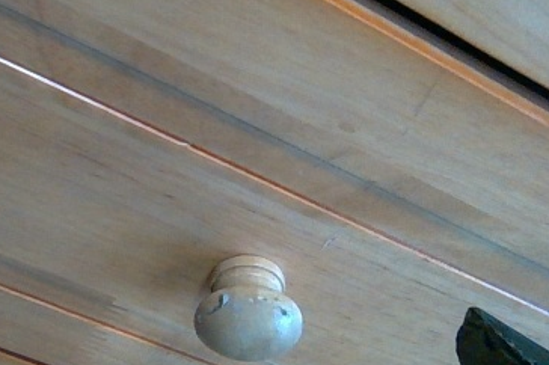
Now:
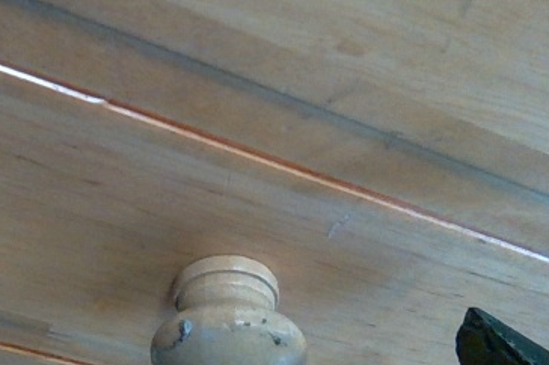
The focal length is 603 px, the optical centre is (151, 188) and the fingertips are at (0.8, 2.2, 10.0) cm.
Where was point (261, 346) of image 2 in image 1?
[273, 315]
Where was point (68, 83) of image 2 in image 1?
[167, 131]
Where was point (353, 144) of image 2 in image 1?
[344, 186]
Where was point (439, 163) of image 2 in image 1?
[399, 204]
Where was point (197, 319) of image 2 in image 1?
[231, 293]
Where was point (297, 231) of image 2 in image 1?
[302, 242]
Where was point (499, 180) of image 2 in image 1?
[438, 218]
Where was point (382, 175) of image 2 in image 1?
[362, 208]
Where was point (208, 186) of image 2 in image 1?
[246, 205]
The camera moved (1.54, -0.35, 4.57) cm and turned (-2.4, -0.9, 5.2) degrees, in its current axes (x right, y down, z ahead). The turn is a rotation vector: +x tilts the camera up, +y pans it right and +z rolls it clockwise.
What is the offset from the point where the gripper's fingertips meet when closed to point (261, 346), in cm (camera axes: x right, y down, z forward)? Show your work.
In image 1: (273, 315)
Lens distortion: small
With the camera's turn undone = (273, 315) rotated by (2.4, 0.9, -5.2) degrees = (292, 277)
Disparity in y = 277 - 346 = -69 px
Pixels from centre = 277 - 188 = 89 px
Depth = (focal length * move down - pixels from centre * move ahead) / disparity = (603 * (-0.35) - 89 * 4.57) / (-69) = (-211.05 - 406.73) / (-69) = -617.78 / (-69) = 9.0 cm
Right of the camera = (x - centre x) * depth / focal length = (261 - 151) * 9.0 / 603 = 1.6 cm
Down from the camera = (y - centre y) * depth / focal length = (346 - 188) * 9.0 / 603 = 2.4 cm
From the fingertips = (right, down, depth) - fingertips = (1.6, 2.4, 9.0) - (0.8, 2.2, 10.0) = (0.8, 0.2, -1.0) cm
Is that point where the fingertips would close? yes
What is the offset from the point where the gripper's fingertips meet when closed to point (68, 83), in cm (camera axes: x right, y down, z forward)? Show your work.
In image 1: (167, 131)
Lens distortion: small
With the camera's turn undone = (167, 131) rotated by (2.4, 0.9, -5.2) degrees = (170, 104)
Disparity in x = 170 - 68 = 102 px
Pixels from centre = 170 - 151 = 19 px
Depth = (focal length * move right - pixels from centre * move ahead) / disparity = (603 * 1.54 - 19 * 4.57) / 102 = (928.62 - 86.83) / 102 = 841.79 / 102 = 8.3 cm
Right of the camera = (x - centre x) * depth / focal length = (68 - 151) * 8.3 / 603 = -1.1 cm
Down from the camera = (y - centre y) * depth / focal length = (83 - 188) * 8.3 / 603 = -1.4 cm
From the fingertips = (right, down, depth) - fingertips = (-1.1, -1.4, 8.3) - (0.8, 2.2, 10.0) = (-1.9, -3.6, -1.7) cm
Is that point where the fingertips would close? no
